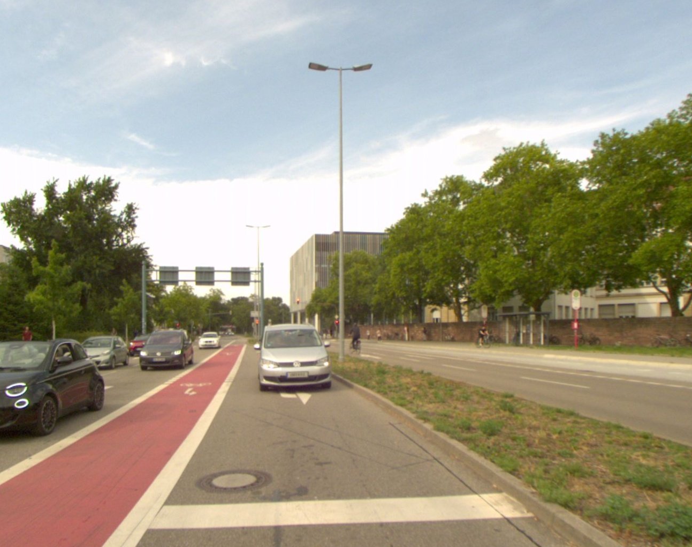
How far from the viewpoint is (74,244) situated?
4633 centimetres

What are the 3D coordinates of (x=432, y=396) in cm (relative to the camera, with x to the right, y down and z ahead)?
(164, 246, 970)

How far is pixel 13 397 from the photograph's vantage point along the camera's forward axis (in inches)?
250

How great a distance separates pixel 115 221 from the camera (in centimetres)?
4833

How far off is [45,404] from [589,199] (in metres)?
47.9

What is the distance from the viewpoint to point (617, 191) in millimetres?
35536

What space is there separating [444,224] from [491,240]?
393 inches

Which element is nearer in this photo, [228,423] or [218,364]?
[228,423]

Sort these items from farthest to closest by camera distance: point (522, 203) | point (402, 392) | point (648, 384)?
1. point (522, 203)
2. point (648, 384)
3. point (402, 392)

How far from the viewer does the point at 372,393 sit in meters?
10.7

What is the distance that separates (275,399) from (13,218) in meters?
47.5

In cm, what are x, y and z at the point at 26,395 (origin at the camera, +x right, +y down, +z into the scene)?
(-474, 177, 651)

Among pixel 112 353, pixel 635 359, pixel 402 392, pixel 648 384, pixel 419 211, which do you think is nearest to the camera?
pixel 402 392

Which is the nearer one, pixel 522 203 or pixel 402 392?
pixel 402 392

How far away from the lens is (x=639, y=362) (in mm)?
21424

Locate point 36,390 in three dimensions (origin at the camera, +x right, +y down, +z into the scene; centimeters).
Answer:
(-474, 177, 673)

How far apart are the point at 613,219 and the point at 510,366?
2150 centimetres

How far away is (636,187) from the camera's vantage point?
3496cm

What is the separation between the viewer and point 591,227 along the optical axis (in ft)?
121

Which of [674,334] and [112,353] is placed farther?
[674,334]

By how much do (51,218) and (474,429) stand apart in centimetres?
5338

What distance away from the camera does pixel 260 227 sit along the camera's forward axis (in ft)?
167

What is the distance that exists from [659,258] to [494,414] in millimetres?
34155
